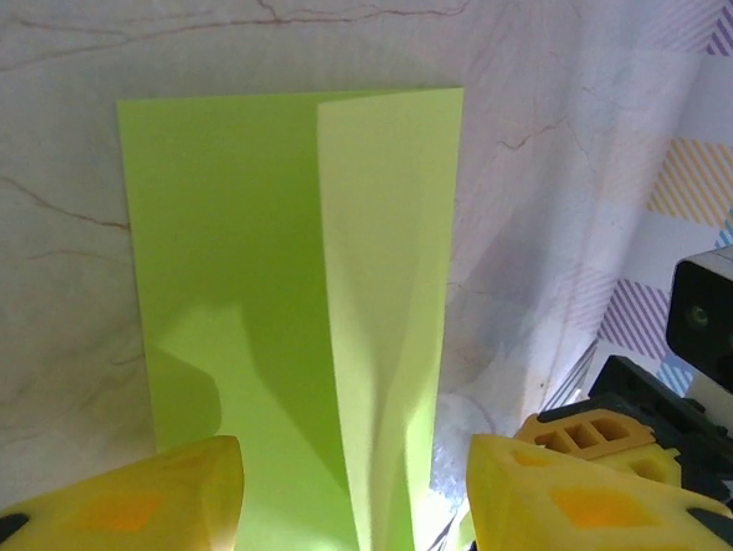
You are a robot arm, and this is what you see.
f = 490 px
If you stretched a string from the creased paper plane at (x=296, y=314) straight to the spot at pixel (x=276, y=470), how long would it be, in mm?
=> The straight-line distance between the creased paper plane at (x=296, y=314) and the spot at pixel (x=276, y=470) is 42 millimeters.
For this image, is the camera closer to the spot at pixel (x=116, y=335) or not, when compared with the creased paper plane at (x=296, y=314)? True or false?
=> True
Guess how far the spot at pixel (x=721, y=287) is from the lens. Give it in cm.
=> The distance from the camera to the spot at pixel (x=721, y=287) is 16.6 centimeters.
